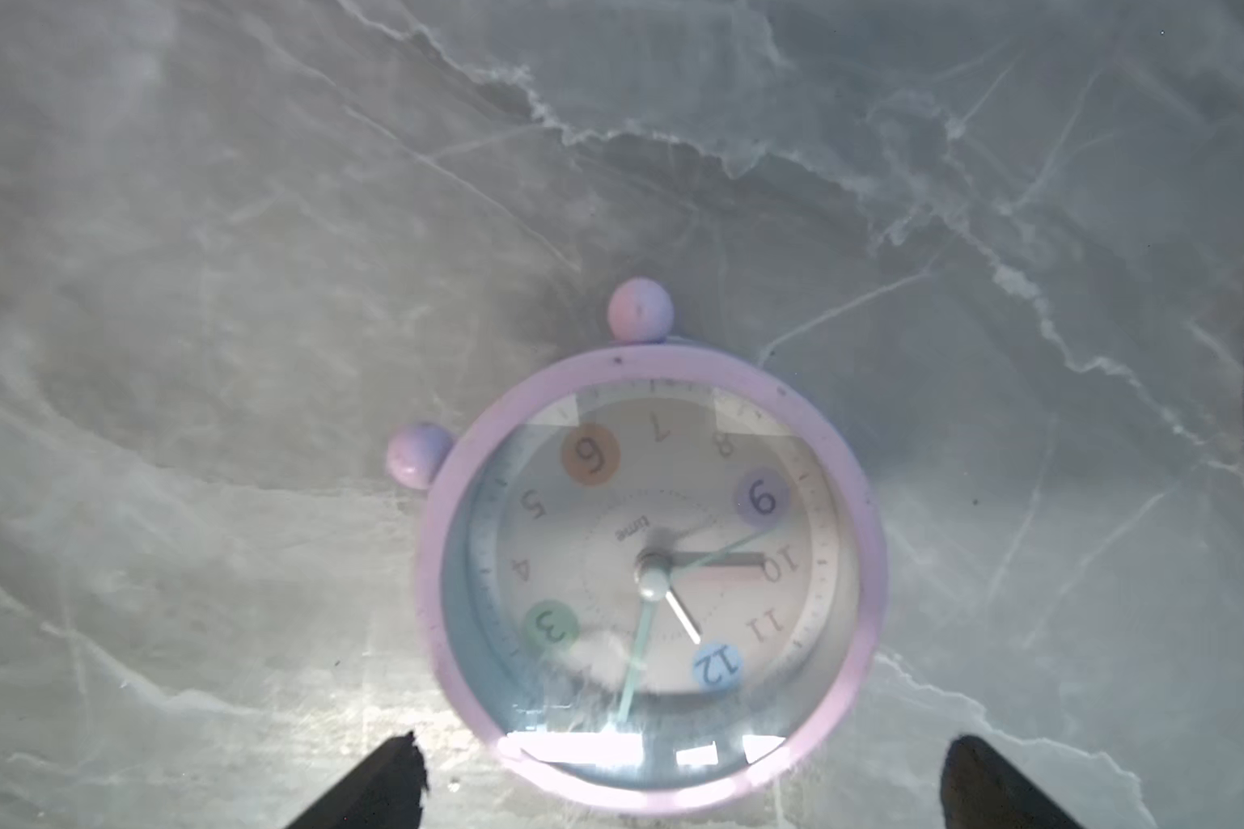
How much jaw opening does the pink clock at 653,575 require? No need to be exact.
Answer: Approximately 82 millimetres
